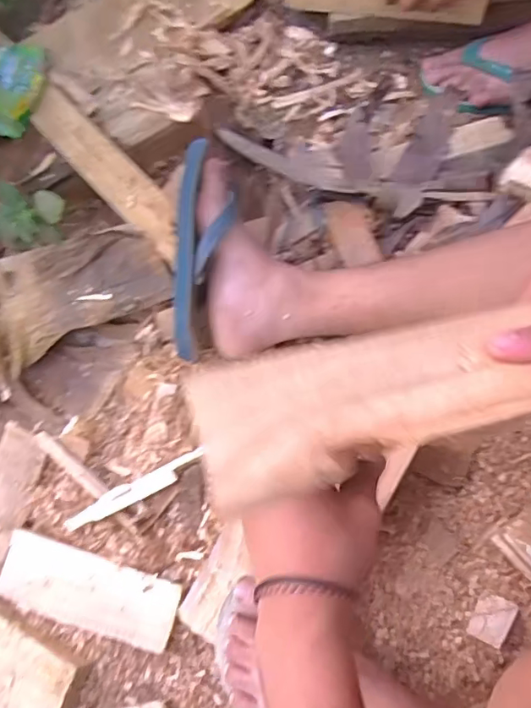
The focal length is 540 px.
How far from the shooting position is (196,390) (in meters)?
0.266

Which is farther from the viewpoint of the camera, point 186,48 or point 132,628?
point 186,48

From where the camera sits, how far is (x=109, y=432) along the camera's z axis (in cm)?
61.7

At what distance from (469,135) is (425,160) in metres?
0.055

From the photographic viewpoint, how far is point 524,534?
45.5 centimetres

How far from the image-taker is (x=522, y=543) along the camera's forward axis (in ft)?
1.479

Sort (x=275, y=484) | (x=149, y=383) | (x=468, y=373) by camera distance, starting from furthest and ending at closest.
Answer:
(x=149, y=383) → (x=468, y=373) → (x=275, y=484)

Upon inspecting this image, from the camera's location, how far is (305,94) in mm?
796

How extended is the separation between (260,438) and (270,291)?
322 mm

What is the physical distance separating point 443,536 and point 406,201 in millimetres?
356

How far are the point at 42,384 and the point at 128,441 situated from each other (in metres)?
0.164

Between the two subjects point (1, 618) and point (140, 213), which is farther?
point (140, 213)

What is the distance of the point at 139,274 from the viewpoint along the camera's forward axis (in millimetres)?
638

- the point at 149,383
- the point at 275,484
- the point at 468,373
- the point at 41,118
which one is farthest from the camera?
the point at 41,118

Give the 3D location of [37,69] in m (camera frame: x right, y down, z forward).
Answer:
(-0.334, -0.414, 0.790)

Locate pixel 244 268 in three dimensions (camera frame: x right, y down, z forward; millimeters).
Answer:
(-22, -88, 564)

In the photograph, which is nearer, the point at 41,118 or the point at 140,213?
the point at 140,213

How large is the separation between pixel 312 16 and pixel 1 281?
58.3 cm

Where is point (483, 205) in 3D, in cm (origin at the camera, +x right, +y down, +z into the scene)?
(24.2, -16.4, 62.8)

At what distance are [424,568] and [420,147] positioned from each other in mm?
481

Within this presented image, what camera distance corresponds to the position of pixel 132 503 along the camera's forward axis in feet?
1.798

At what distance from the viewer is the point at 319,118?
789 mm

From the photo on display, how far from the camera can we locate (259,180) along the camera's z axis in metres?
0.681
